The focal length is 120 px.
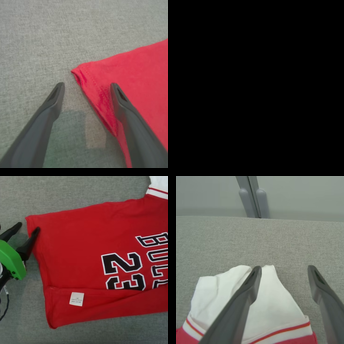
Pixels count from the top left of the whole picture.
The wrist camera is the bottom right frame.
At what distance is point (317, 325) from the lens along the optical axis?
0.147 metres

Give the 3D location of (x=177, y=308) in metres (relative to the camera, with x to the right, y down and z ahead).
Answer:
(-0.118, 0.070, 0.183)

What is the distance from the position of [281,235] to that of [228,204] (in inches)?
16.11

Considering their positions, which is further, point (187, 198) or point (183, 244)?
point (187, 198)

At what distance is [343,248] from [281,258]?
0.118m

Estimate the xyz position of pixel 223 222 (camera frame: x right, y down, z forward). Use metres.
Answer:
(-0.073, -0.078, 0.252)

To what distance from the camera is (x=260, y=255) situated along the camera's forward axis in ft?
0.672

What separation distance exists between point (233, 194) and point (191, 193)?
0.611 ft

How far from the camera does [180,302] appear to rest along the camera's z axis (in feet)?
0.608

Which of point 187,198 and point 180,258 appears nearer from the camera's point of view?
point 180,258

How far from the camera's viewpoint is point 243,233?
0.761 ft

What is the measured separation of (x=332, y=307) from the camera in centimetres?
6.1

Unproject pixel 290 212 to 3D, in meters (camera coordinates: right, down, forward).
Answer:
(0.134, -0.209, 0.488)

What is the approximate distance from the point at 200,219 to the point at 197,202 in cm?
37.7

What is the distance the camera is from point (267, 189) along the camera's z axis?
43.0 cm

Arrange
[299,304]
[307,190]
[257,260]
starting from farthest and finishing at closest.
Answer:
[307,190] > [257,260] > [299,304]

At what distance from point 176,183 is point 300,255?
578mm

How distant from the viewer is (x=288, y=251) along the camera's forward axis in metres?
0.202

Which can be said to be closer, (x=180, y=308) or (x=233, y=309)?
(x=233, y=309)

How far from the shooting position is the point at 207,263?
208 mm

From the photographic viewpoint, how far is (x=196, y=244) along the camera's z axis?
9.09 inches

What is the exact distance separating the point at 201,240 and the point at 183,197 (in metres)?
0.454

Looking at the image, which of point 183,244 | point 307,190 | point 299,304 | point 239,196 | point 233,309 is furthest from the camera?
point 239,196
